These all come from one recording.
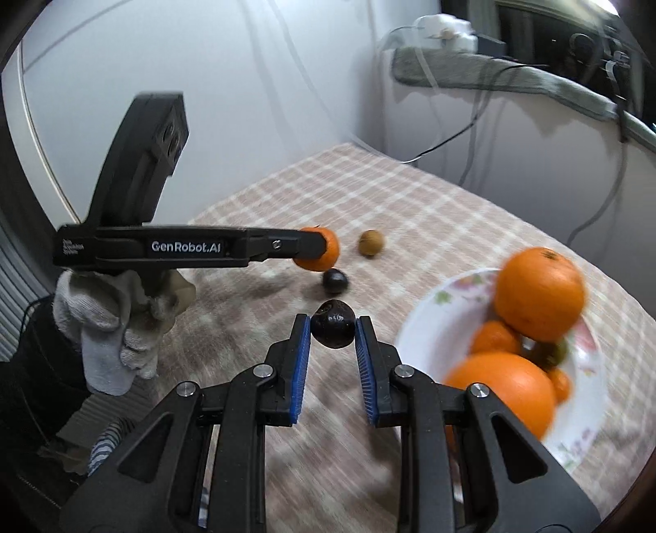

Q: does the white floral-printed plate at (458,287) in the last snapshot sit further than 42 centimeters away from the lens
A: nope
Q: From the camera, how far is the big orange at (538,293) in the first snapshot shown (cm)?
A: 10.8
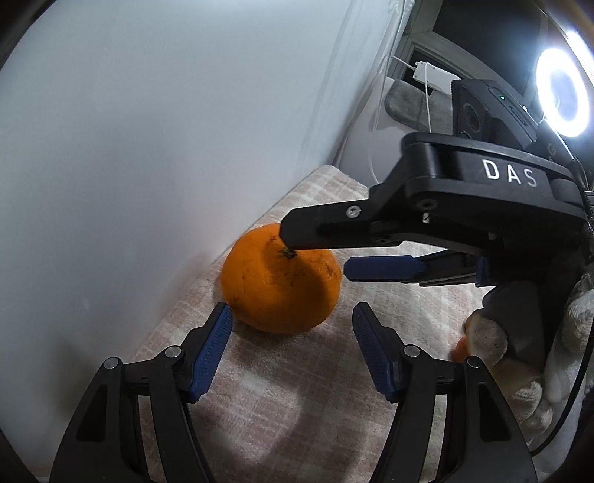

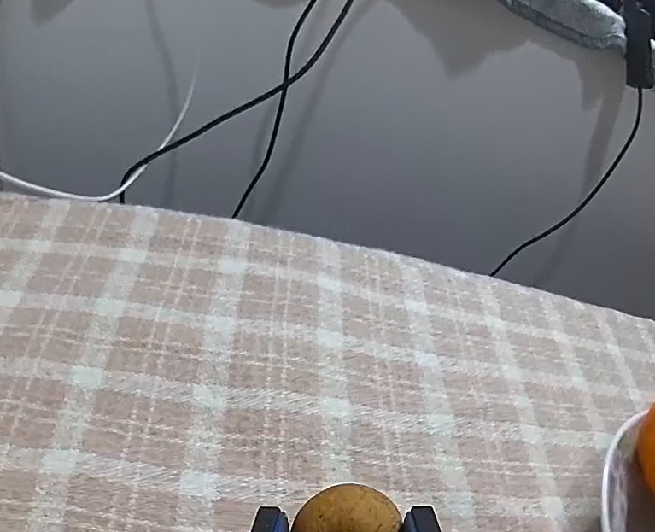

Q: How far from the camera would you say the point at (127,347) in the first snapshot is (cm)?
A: 12.1
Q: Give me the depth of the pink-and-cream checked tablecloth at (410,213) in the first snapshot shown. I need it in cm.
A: 28.8
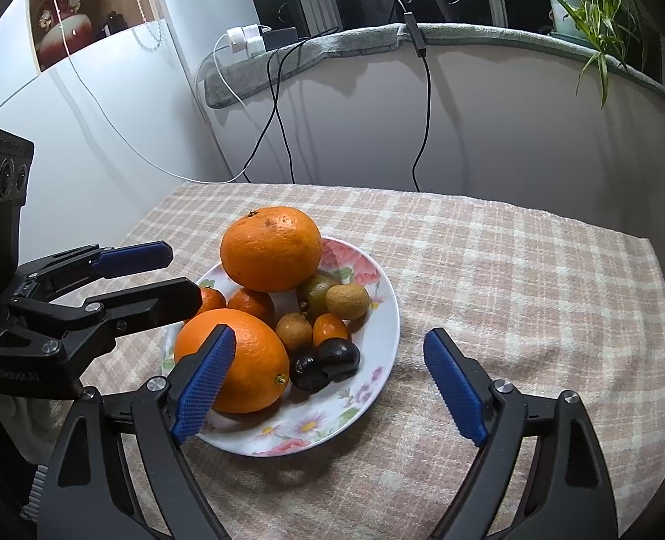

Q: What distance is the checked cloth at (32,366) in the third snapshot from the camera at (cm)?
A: 17.5
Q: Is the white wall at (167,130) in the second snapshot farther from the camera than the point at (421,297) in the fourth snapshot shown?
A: nope
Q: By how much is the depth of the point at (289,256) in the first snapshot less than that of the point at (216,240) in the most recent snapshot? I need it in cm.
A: 16.0
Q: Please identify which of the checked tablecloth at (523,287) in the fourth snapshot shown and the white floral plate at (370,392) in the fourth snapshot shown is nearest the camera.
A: white floral plate
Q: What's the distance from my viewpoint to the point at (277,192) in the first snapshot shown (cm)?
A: 36.9
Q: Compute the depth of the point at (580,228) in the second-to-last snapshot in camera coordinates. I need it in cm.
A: 48.7
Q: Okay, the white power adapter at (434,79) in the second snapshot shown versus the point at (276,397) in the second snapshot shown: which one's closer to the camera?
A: point at (276,397) in the second snapshot shown
